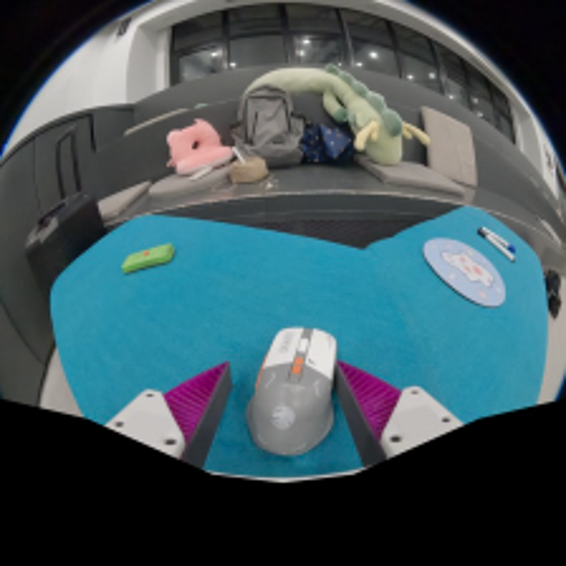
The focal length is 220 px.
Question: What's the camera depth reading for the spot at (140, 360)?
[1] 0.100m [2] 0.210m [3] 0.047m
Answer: 2

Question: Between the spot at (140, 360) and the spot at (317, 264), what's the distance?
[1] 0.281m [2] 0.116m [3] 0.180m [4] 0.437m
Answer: 1

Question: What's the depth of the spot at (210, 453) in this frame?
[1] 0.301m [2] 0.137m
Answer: 2

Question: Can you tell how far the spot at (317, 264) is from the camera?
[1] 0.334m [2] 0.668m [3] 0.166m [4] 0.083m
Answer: 1

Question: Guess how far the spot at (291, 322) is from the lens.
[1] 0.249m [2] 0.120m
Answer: 1

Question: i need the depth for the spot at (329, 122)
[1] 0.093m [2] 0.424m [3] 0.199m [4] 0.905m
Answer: 4

